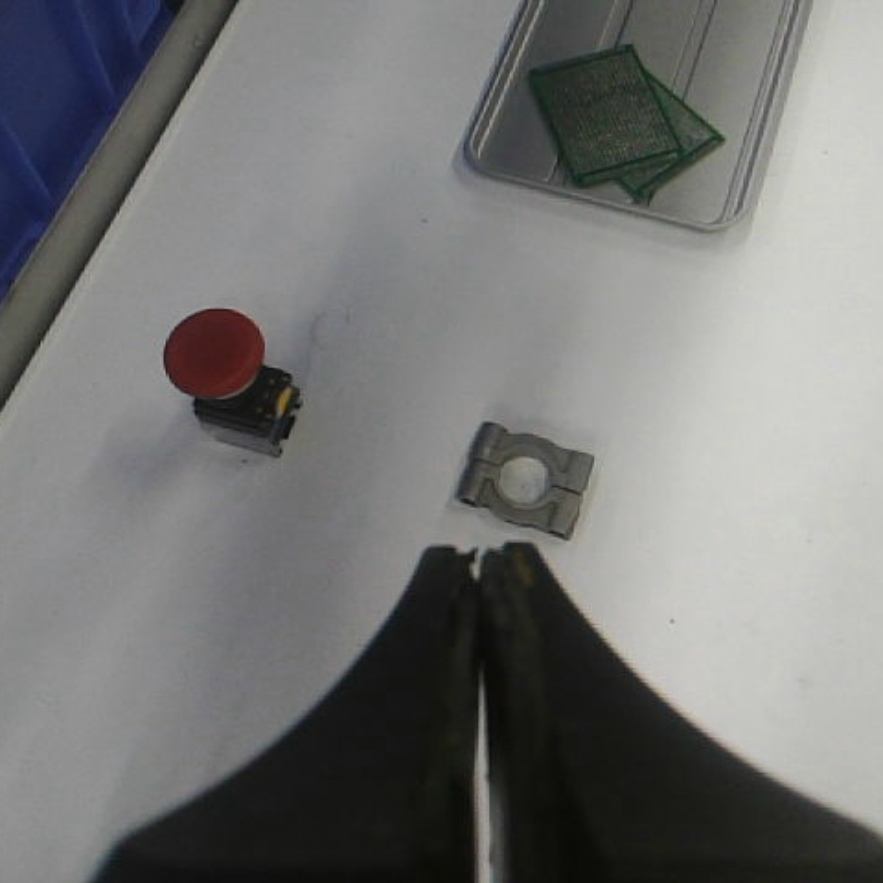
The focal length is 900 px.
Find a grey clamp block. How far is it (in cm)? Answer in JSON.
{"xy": [550, 510], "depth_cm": 38.8}
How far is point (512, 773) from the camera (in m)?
0.069
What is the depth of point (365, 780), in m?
0.063
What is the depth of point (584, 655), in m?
0.084
